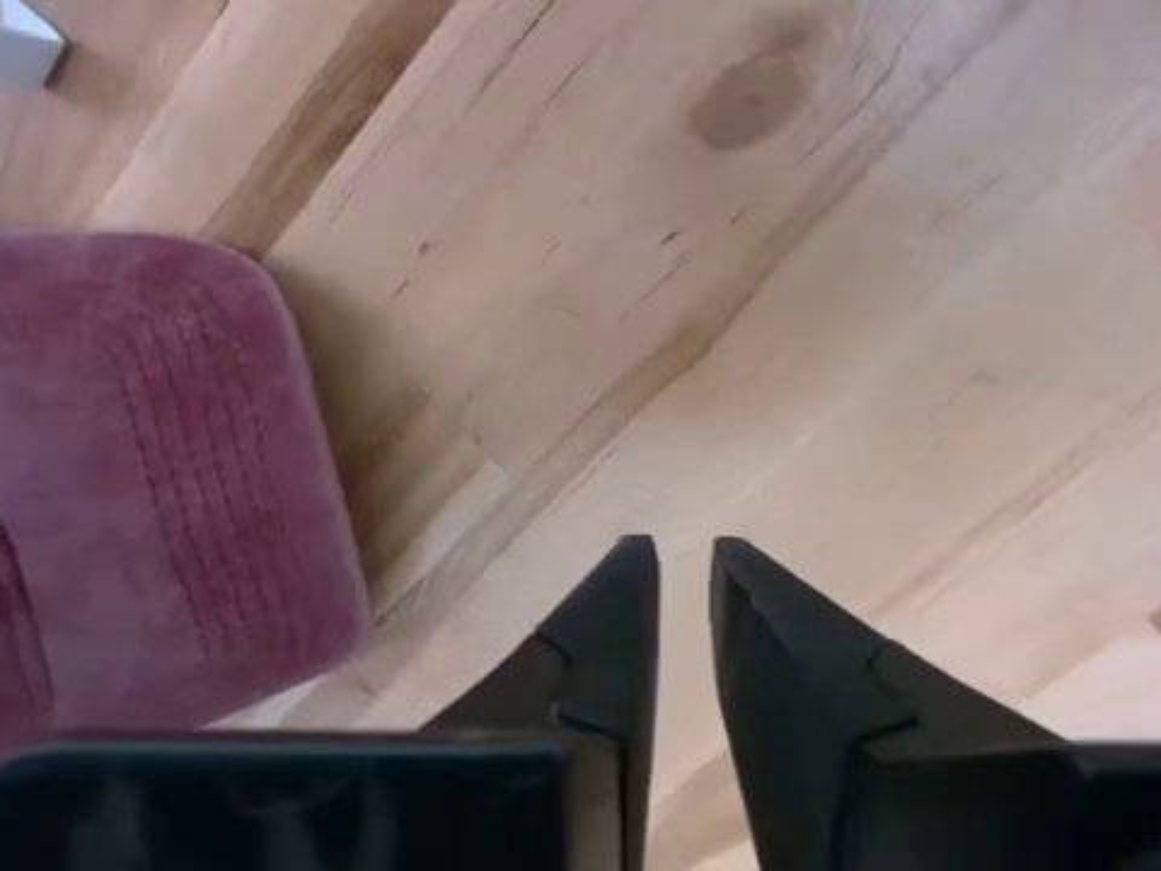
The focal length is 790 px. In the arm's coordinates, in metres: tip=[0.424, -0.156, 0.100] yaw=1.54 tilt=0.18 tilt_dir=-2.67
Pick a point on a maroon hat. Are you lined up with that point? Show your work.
Maroon hat: pixel (93, 555)
Where the gripper would land: (677, 446)
Offset right in the picture: about -0.138 m
Offset up in the picture: about -0.022 m
Picture right, in the arm's axes = (cos(yaw), sin(yaw)) = (cos(1.54), sin(1.54)) = (0.031, 1.000)
Picture up, in the arm's axes = (-sin(yaw), cos(yaw)) = (-1.000, 0.031)
Move = offset right * picture right + offset up * picture up = -0.138 * (0.031, 1.000) + (-0.022) * (-1.000, 0.031) = (0.018, -0.139) m
Goal = tip + move = (0.424, -0.156) + (0.018, -0.139) = (0.442, -0.295) m
Distance to move = sqrt(0.018^2 + (-0.139)^2) = 0.140 m
Lined up (within 0.02 m)? 0.140 >= 0.02, so no
